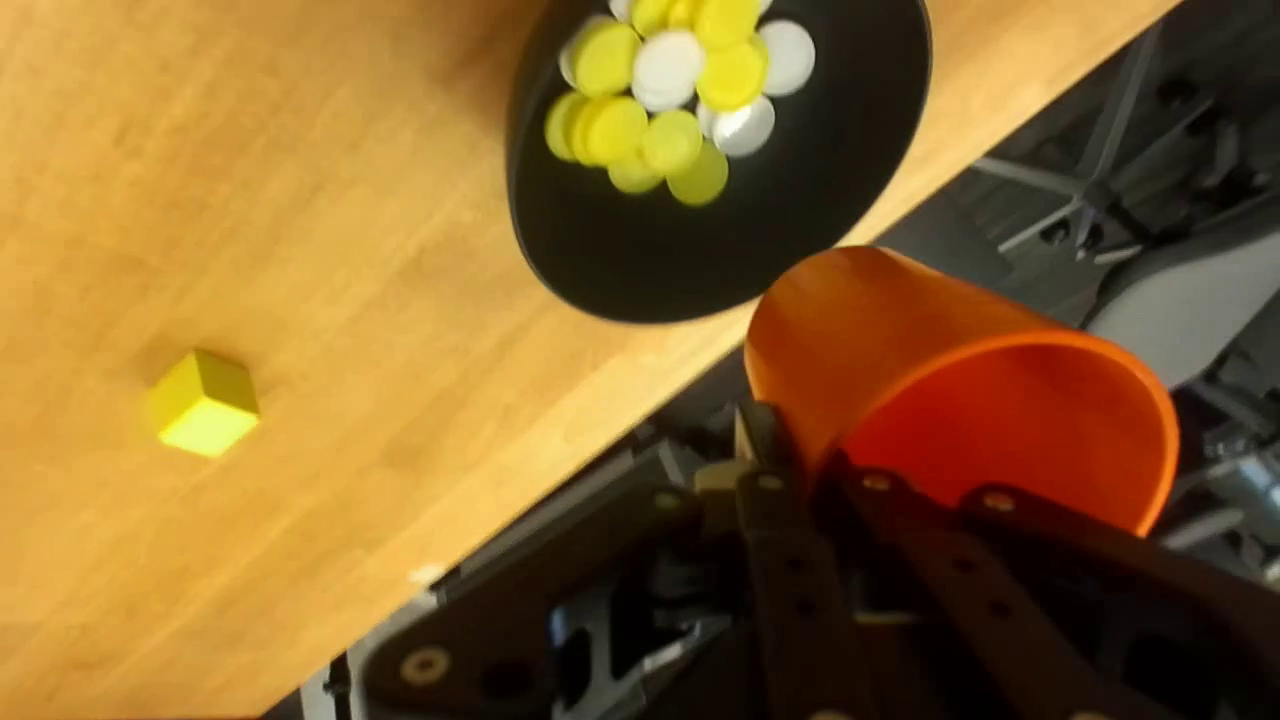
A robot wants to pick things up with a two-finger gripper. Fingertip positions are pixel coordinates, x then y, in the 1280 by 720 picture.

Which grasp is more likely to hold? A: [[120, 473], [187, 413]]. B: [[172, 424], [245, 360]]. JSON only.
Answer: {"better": "B", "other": "finger_hits_object"}

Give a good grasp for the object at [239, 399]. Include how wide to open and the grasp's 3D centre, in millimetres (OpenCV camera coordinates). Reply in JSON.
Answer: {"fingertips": [[108, 382], [273, 421]], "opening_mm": 76, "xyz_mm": [-217, 19, 358]}

